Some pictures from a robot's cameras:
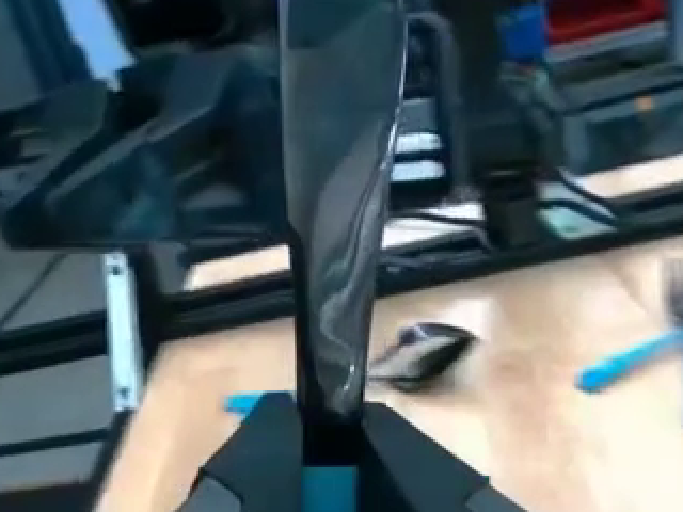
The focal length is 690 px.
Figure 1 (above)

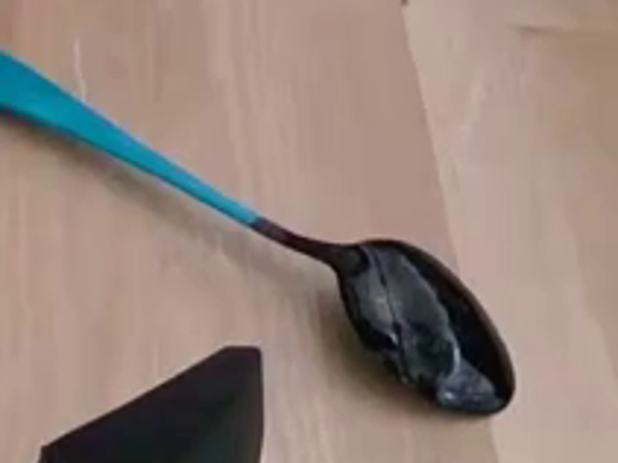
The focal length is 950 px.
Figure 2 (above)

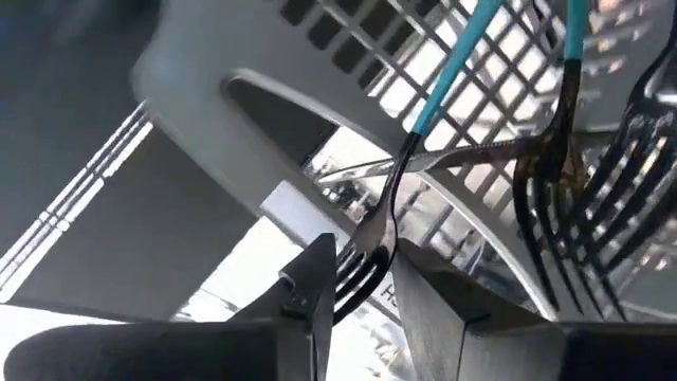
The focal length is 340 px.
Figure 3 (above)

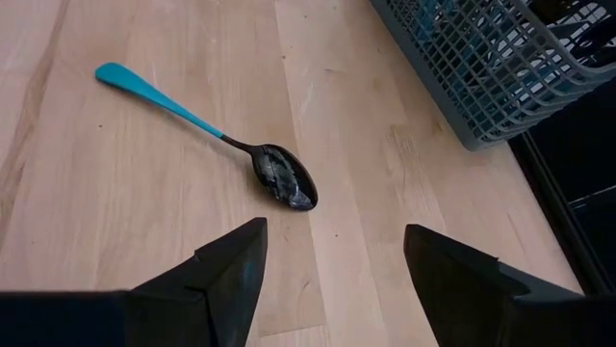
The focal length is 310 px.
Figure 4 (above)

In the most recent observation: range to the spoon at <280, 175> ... 24.0 cm
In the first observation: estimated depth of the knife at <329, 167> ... 8.8 cm
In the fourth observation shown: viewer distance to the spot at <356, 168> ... 29.0 cm
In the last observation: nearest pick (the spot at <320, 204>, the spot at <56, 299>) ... The spot at <56, 299>
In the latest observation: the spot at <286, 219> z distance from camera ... 24.1 cm
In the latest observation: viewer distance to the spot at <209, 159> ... 24.0 cm
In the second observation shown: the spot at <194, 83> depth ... 32.1 cm
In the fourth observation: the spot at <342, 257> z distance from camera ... 24.2 cm
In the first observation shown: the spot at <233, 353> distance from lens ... 62.7 cm
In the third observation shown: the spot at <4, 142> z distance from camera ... 86.2 cm
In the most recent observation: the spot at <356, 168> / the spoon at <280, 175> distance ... 8.3 cm
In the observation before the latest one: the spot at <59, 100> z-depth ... 87.4 cm
